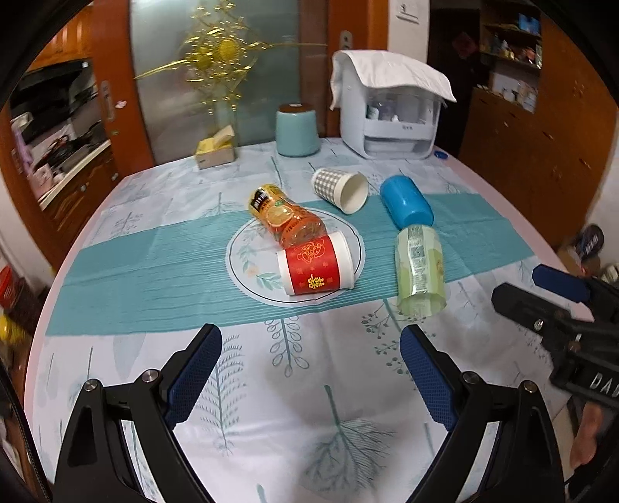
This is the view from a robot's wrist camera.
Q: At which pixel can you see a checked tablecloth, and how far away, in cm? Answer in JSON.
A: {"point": null, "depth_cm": null}
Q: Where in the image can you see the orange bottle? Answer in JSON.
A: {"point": [284, 217]}
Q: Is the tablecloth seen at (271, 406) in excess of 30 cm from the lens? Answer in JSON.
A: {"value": false}
